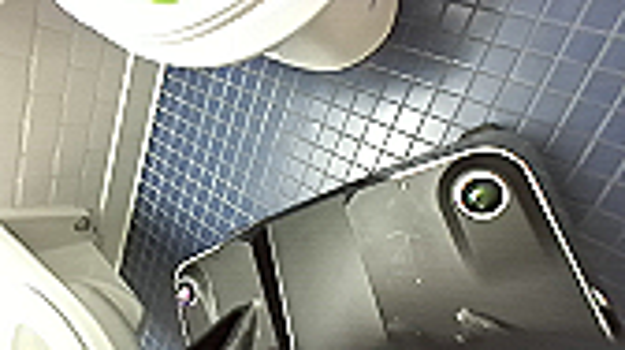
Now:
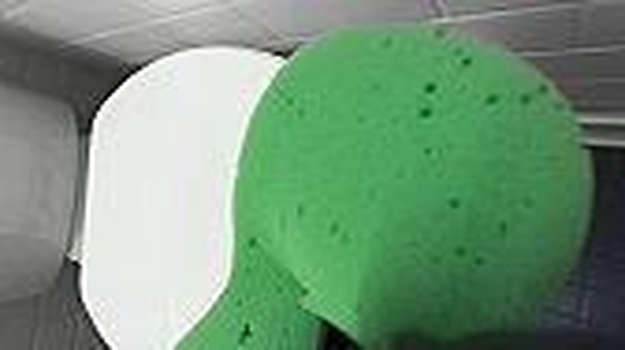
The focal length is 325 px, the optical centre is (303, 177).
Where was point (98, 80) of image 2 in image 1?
out of view
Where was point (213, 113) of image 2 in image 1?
out of view
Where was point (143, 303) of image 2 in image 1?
out of view
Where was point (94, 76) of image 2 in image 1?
out of view
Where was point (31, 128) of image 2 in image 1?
out of view
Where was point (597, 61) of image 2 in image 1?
out of view
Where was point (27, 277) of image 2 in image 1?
out of view
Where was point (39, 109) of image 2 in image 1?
out of view
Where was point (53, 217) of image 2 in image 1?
out of view
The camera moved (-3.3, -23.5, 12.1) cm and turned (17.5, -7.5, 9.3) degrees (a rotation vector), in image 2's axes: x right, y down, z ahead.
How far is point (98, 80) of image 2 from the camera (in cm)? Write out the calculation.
In image 1: out of view, so can't triangulate
Depth by eye ≈ 73.3 cm
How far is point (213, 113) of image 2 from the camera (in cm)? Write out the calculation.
In image 1: out of view, so can't triangulate
Depth by eye ≈ 35.3 cm
